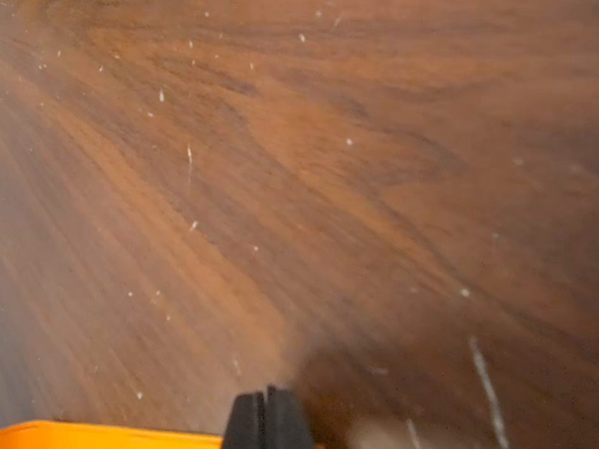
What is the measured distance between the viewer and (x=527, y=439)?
0.080 metres

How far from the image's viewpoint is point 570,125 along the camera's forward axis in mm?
79

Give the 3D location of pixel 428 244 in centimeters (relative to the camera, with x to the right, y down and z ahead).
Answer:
(2.5, 0.3, 9.0)

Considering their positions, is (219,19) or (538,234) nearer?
(538,234)

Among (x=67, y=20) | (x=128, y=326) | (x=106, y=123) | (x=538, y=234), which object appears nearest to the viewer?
(x=538, y=234)

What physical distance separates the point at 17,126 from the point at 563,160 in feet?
0.780

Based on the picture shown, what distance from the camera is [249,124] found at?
118mm

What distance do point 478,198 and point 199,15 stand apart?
0.103 m

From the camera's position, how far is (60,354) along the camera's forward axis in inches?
6.31

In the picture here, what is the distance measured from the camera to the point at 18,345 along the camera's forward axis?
0.588 feet

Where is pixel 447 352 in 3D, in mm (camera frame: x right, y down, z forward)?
(27, 22, 87)

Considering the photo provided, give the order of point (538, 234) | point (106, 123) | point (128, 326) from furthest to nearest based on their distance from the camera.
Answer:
point (106, 123), point (128, 326), point (538, 234)

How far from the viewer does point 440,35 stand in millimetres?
92

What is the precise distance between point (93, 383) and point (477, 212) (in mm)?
133

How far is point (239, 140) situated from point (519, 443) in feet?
0.286

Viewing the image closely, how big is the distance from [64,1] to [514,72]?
0.209 m

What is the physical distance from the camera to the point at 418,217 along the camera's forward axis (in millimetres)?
92

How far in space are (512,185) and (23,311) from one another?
19.4 cm

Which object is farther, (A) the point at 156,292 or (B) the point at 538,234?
(A) the point at 156,292

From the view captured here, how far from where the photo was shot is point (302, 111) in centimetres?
10.9

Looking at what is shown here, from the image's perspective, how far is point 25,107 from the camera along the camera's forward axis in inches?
8.06

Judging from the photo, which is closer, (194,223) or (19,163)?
(194,223)

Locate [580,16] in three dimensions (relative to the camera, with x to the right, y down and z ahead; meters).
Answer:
(0.049, -0.035, 0.079)
